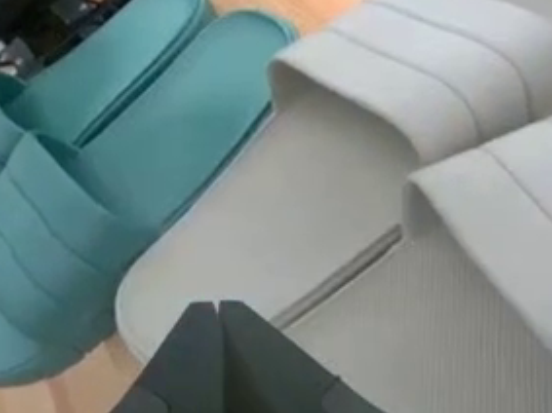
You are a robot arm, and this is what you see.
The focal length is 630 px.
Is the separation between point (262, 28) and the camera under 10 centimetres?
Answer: no
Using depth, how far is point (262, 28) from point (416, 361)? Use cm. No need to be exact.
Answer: 19 centimetres
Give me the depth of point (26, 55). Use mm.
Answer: 719 millimetres
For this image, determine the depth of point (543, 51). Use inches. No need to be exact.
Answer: 9 inches
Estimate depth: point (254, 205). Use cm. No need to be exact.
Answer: 29 centimetres
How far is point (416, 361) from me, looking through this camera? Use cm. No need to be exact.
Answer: 23 centimetres
